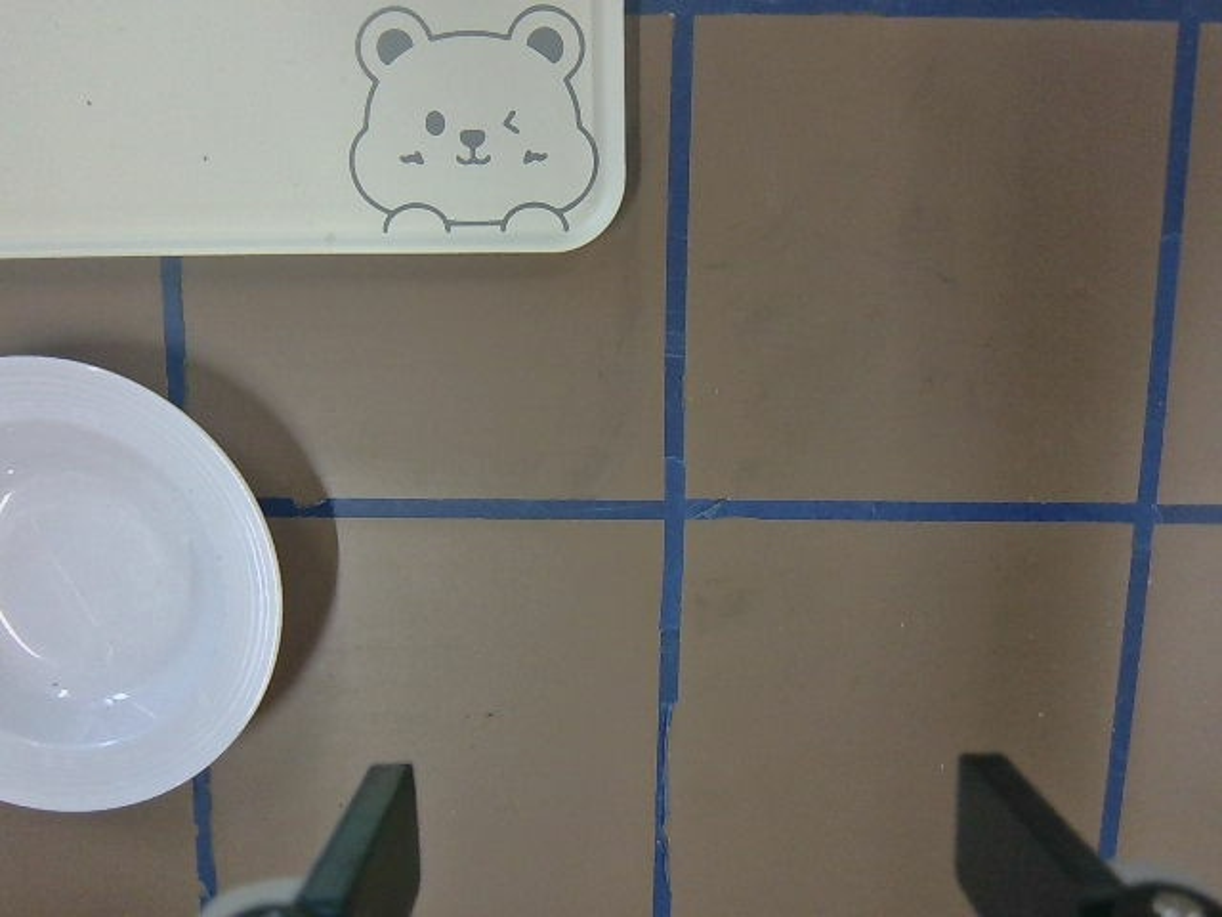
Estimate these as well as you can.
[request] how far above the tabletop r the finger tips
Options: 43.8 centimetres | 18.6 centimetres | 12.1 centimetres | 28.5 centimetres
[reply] 28.5 centimetres
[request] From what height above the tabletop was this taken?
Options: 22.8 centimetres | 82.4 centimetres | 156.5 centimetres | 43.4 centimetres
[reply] 43.4 centimetres
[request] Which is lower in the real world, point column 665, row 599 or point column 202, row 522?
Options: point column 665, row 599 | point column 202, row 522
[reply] point column 665, row 599
